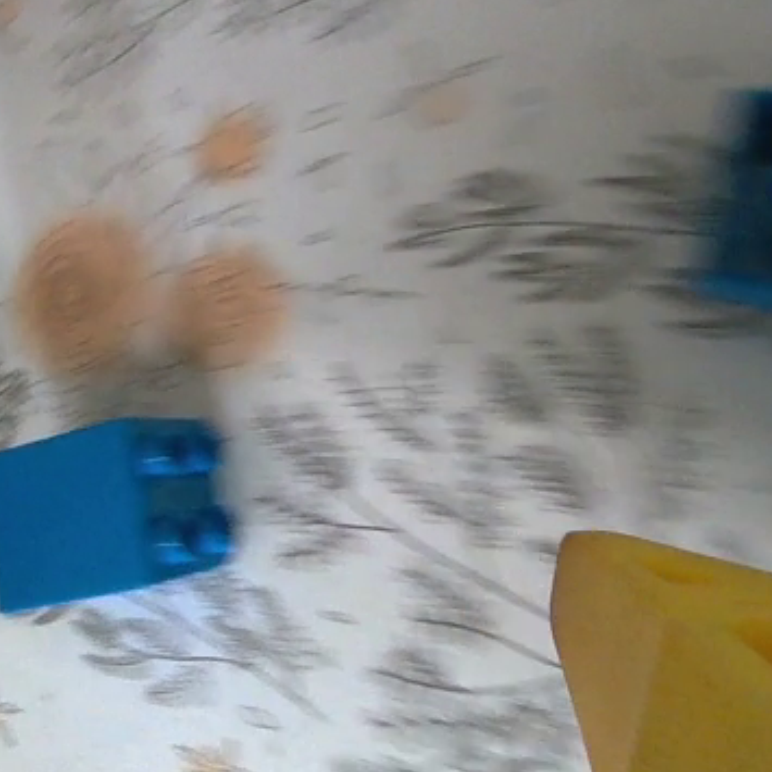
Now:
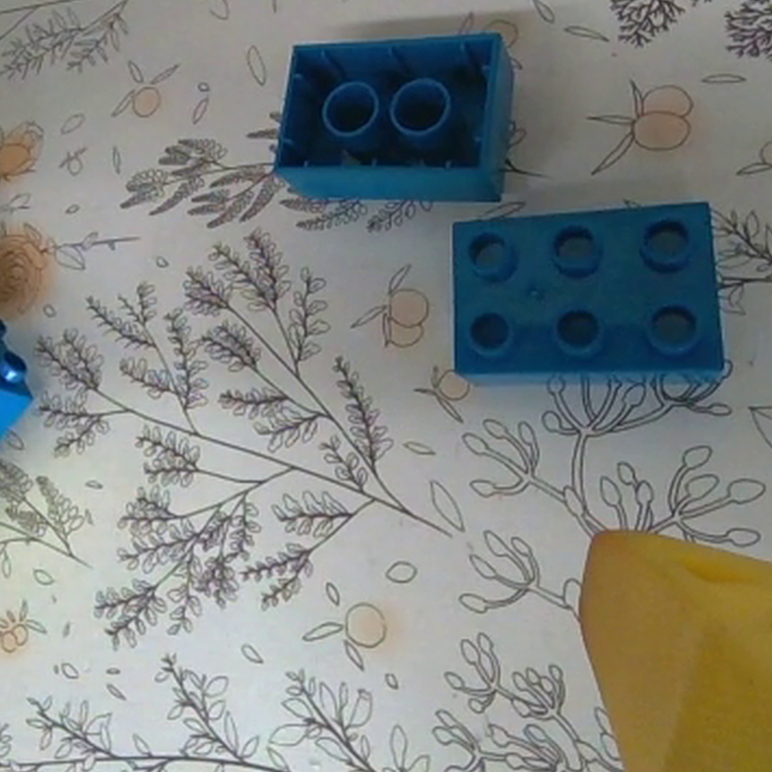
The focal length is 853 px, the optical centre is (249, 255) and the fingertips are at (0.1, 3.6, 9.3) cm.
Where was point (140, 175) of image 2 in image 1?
[423, 208]
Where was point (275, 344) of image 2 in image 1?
[623, 489]
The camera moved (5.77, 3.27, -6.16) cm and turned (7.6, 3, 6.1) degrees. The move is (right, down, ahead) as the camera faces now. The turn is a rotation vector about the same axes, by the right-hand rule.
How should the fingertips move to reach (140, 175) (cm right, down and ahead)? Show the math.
In image 1: (423, 208)
Lens distortion: small
Corrected for the turn = (423, 208) rotated by (-7.6, -3, -6.1) degrees = (377, 305)
Shift in x = 377 - 140 = 237 px
Pixels from centre = 377 - 249 = 128 px
Depth = (focal length * move right - pixels from centre * move ahead) / shift = (853 * 5.77 - 128 * (-6.16)) / 237 = (4921.81 - (-788.48)) / 237 = 5710.29 / 237 = 24.1 cm
Right of the camera = (x - centre x) * depth / focal length = (140 - 249) * 24.1 / 853 = -3.1 cm
Down from the camera = (y - centre y) * depth / focal length = (175 - 255) * 24.1 / 853 = -2.3 cm
From the fingertips = (right, down, depth) - fingertips = (-3.1, -2.3, 24.1) - (0.1, 3.6, 9.3) = (-3.2, -5.9, 14.8) cm
Would the fingertips close on that exact spot? no
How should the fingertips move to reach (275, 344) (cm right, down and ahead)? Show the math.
In image 1: (623, 489)
Lens distortion: small
Corrected for the turn = (623, 489) rotated by (-7.6, -3, -6.1) degrees = (615, 568)
Shift in x = 615 - 275 = 340 px
Pixels from centre = 615 - 249 = 366 px
Depth = (focal length * move right - pixels from centre * move ahead) / shift = (853 * 5.77 - 366 * (-6.16)) / 340 = (4921.81 - (-2254.56)) / 340 = 7176.37 / 340 = 21.1 cm
Right of the camera = (x - centre x) * depth / focal length = (275 - 249) * 21.1 / 853 = 0.6 cm
Down from the camera = (y - centre y) * depth / focal length = (344 - 255) * 21.1 / 853 = 2.2 cm
From the fingertips = (right, down, depth) - fingertips = (0.6, 2.2, 21.1) - (0.1, 3.6, 9.3) = (0.5, -1.4, 11.8) cm
Would the fingertips close on that exact spot? no
